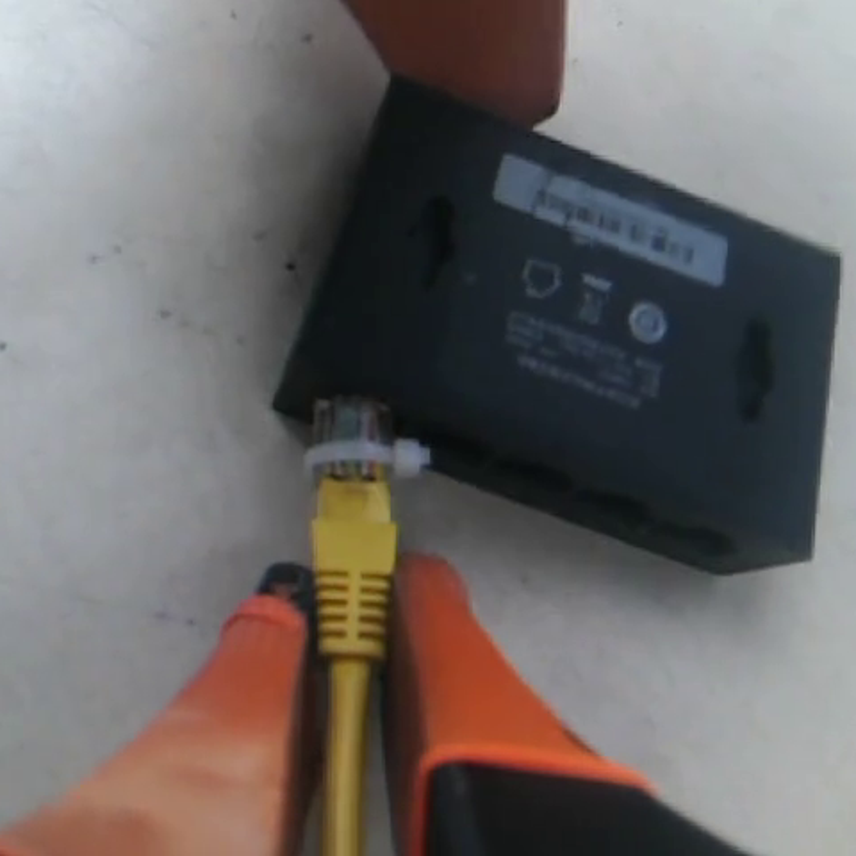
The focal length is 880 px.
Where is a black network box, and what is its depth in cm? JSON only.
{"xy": [605, 346], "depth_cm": 12.8}
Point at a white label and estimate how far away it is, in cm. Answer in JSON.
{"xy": [598, 214], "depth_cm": 13.5}
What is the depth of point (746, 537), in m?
0.127
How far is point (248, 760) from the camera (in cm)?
7.1
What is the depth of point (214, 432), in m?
0.141
